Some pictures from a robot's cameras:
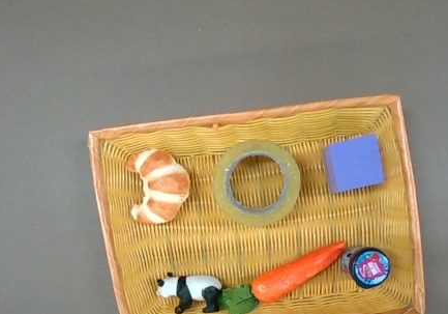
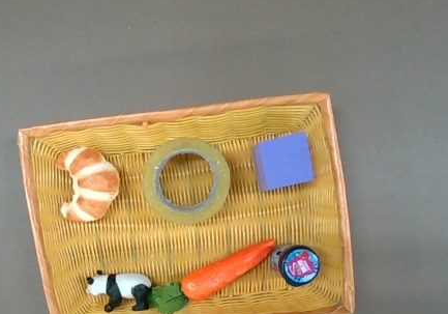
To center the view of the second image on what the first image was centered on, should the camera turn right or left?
left
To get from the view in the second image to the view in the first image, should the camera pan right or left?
left
